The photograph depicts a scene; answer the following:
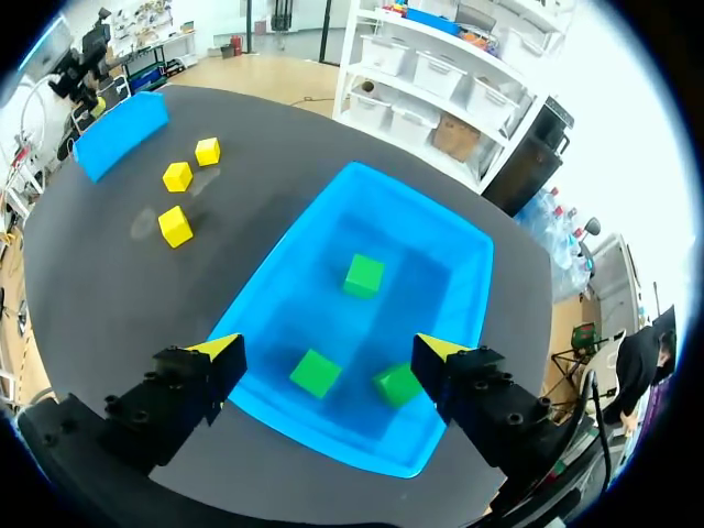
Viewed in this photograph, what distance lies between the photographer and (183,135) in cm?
32.5

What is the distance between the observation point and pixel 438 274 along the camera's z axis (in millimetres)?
249

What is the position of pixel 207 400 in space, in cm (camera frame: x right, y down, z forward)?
(-5.0, 5.5, 6.6)

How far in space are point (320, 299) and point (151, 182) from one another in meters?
0.328

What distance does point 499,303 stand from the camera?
250 millimetres

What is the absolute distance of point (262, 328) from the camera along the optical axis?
0.641 ft

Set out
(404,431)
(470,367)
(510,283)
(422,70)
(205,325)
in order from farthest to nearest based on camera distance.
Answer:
1. (422,70)
2. (510,283)
3. (205,325)
4. (404,431)
5. (470,367)

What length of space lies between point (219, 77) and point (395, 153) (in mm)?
3190

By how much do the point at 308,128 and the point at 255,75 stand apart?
2.802 metres

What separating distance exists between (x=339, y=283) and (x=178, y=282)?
0.576ft

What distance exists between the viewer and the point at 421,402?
15.9cm

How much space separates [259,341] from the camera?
7.54 inches

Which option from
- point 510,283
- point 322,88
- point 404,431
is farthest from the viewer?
point 322,88

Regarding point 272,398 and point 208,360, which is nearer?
point 208,360

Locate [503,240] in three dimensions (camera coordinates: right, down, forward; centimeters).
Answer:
(26.1, -2.6, 30.2)

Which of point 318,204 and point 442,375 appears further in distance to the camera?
point 318,204

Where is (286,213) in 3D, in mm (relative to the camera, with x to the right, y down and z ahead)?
(-61, -51, 266)

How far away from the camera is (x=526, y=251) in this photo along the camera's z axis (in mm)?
302

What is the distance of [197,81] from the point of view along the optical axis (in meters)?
1.984

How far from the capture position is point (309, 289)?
0.730ft

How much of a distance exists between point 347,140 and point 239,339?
34.6 centimetres

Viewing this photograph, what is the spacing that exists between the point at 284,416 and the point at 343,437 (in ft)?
0.295

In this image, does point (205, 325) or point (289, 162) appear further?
point (289, 162)
